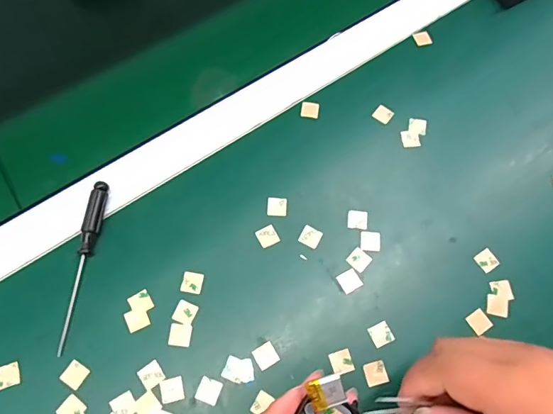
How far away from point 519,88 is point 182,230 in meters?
0.334

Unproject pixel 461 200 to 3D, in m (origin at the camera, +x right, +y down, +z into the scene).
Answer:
(0.156, -0.005, 0.366)

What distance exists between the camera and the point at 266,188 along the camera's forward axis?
365mm

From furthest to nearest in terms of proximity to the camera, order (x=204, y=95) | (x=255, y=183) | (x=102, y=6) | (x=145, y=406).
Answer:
(x=102, y=6) → (x=204, y=95) → (x=255, y=183) → (x=145, y=406)

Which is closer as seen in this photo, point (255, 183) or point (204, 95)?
point (255, 183)

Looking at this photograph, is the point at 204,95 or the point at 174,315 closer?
the point at 174,315

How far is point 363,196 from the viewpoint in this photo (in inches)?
14.44

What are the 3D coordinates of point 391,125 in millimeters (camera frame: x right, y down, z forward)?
(104, -74, 392)

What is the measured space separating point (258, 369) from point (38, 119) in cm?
29.0

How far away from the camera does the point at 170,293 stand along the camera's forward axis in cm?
33.2

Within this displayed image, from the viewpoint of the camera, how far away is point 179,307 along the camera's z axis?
32.9cm

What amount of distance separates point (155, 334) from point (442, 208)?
25.2cm

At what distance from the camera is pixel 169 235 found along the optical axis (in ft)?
1.139

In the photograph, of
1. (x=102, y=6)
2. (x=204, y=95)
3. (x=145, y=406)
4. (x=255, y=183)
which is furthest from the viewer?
(x=102, y=6)

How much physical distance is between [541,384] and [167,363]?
0.233 meters

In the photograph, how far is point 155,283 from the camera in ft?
1.098

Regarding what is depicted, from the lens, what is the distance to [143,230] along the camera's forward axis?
0.347 metres

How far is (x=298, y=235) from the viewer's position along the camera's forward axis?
351 mm

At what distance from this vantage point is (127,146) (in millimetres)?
396

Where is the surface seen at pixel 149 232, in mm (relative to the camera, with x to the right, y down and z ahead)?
(-102, 21, 347)

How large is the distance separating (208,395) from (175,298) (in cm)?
7.4

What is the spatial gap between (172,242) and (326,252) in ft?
0.406

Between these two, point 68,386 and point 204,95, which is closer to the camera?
point 68,386
